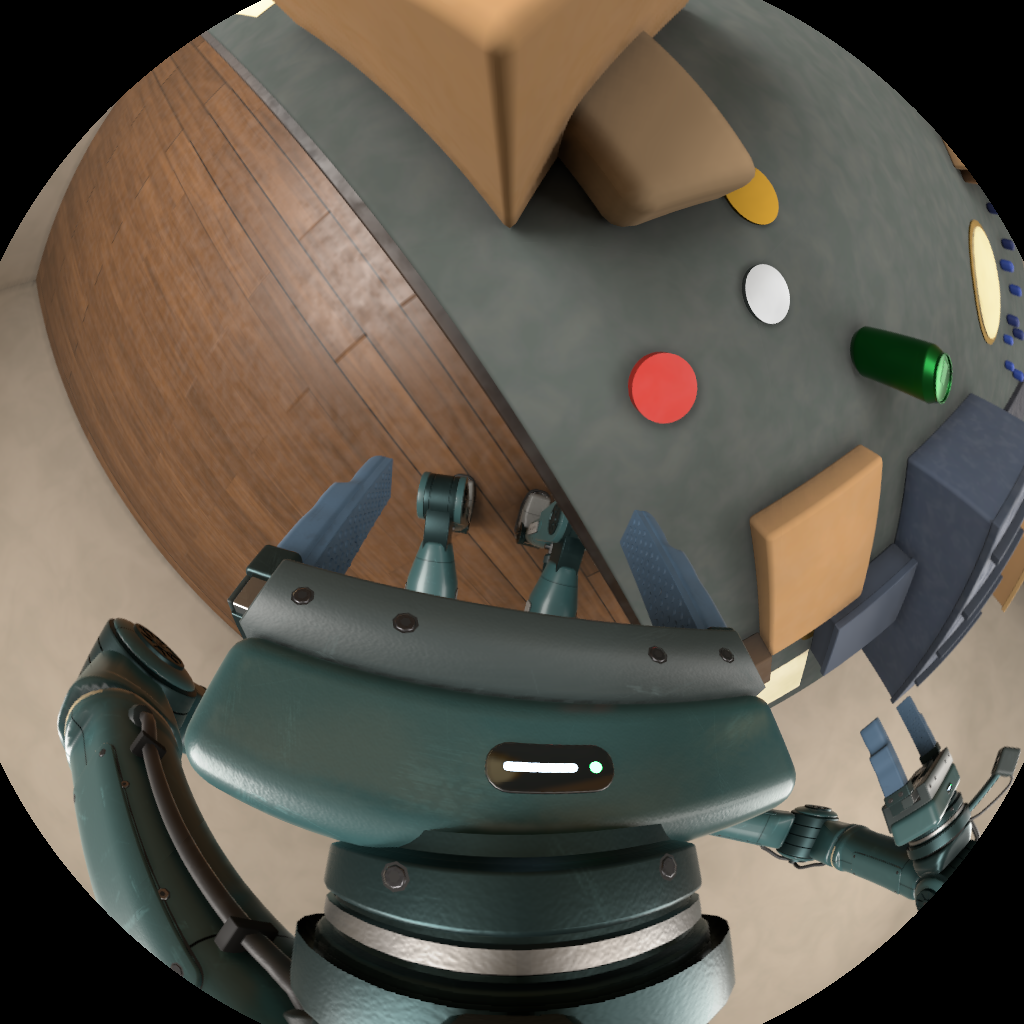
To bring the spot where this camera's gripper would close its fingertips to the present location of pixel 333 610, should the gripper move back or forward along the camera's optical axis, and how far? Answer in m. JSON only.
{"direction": "back", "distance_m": 0.098}

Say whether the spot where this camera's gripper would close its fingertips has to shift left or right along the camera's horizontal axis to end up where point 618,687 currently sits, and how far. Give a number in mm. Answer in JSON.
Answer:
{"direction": "right", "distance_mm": 18}

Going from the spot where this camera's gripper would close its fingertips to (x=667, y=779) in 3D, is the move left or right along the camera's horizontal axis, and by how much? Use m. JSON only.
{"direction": "right", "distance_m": 0.023}

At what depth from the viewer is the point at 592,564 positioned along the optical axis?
4.394 feet

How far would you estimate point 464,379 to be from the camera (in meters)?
0.979

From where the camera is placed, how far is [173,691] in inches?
4.65

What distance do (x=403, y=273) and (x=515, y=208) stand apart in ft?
0.475

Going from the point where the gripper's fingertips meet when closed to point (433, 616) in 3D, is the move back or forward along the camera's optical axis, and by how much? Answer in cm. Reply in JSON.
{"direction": "back", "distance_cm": 9.3}

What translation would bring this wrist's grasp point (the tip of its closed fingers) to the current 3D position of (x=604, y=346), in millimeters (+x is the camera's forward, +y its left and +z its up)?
(108, -77, 136)

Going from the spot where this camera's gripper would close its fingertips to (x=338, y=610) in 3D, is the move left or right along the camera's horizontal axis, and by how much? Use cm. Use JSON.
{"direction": "left", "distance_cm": 3.2}

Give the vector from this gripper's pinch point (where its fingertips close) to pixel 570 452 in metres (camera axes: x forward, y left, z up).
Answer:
(0.158, -0.053, 0.051)

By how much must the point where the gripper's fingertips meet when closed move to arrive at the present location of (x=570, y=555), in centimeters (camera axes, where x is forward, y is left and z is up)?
(57.1, -12.4, -9.7)

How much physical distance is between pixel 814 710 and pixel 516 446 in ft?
9.037

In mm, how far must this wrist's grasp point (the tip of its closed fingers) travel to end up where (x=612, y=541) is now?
239

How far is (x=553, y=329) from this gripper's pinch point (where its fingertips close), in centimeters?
18.1

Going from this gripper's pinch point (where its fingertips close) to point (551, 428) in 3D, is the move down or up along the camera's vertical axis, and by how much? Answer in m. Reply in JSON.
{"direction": "up", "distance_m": 0.070}

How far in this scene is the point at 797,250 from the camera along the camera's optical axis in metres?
0.186

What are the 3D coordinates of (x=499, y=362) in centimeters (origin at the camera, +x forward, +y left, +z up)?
(26.9, 1.0, 12.5)

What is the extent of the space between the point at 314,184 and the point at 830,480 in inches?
57.50

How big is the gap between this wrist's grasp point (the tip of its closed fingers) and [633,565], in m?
0.060
